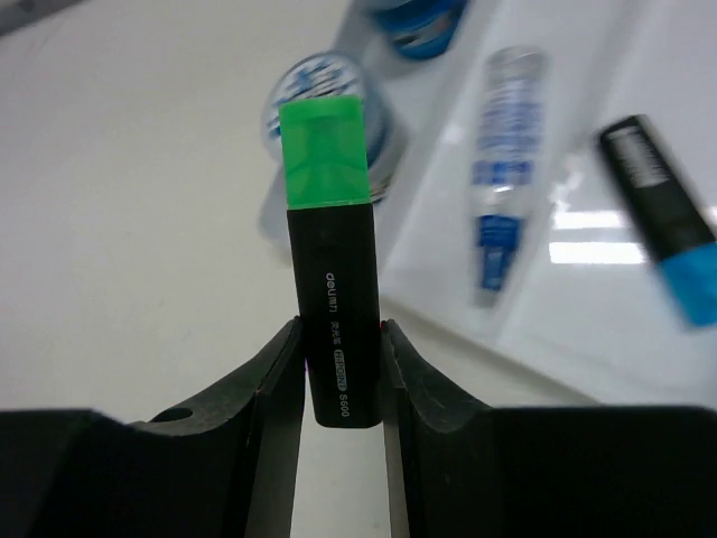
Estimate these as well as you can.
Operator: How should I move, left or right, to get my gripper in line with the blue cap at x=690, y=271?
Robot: right
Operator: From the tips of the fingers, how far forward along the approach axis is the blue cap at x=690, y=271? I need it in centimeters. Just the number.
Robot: 4
